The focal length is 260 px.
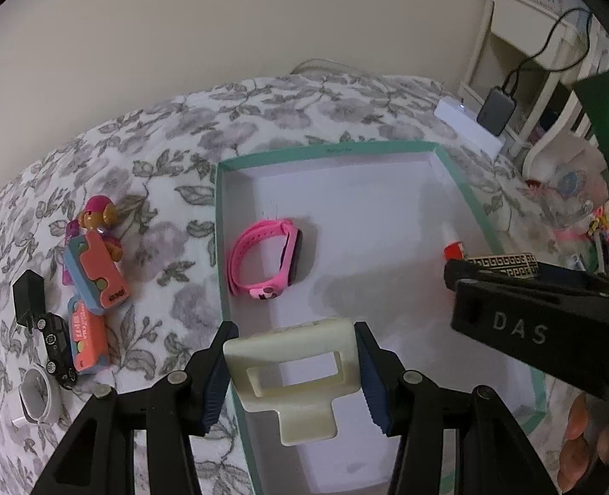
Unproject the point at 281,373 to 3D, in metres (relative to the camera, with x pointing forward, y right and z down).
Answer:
(0.162, -0.015, 0.085)

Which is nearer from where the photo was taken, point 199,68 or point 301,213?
point 301,213

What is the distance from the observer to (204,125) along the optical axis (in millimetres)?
294

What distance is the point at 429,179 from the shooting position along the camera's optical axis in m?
0.253

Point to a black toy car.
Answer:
(57, 346)

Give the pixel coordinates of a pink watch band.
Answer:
(261, 263)

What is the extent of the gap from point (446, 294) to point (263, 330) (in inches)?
5.88

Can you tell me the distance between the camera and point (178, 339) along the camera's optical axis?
0.172m

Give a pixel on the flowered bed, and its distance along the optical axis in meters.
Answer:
(251,110), 0.309 meters

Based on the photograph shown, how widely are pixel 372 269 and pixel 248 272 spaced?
97mm

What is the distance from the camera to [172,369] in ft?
0.525

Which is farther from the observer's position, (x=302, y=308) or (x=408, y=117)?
(x=408, y=117)

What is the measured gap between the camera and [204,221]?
0.222 meters

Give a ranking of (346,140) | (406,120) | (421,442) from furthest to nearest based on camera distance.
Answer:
(406,120) → (346,140) → (421,442)

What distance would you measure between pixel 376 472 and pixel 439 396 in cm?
12.7

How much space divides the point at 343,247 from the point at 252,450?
168 millimetres

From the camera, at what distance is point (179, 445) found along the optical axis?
0.045m

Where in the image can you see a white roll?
(38, 394)

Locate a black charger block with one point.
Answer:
[30, 297]

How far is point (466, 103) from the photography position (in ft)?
1.441

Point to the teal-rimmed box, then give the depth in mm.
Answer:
[219,233], 185 mm

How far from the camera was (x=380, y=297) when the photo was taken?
18.9cm

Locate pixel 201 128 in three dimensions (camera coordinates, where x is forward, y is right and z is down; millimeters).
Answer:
(291, -130, -154)
